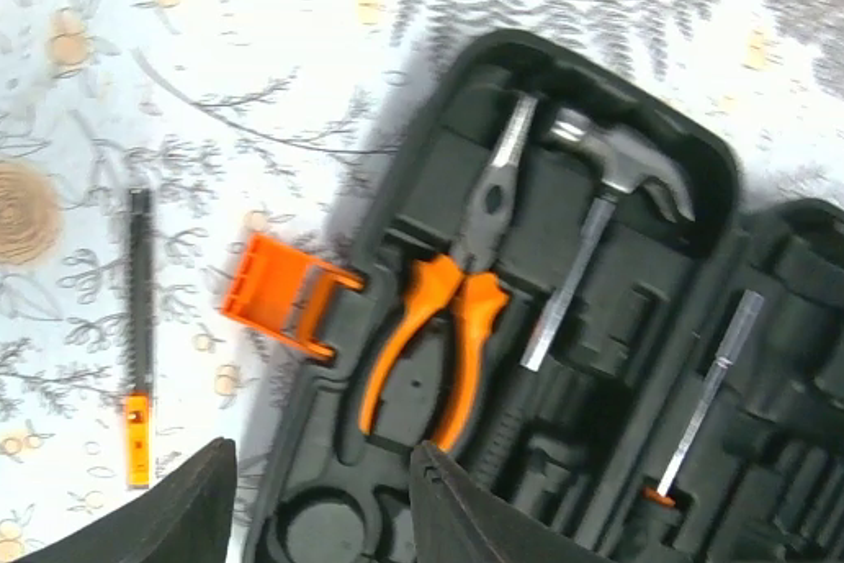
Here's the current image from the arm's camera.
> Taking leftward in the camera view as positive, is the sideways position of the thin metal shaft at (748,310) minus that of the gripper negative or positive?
negative
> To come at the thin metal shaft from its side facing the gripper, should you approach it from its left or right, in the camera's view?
left
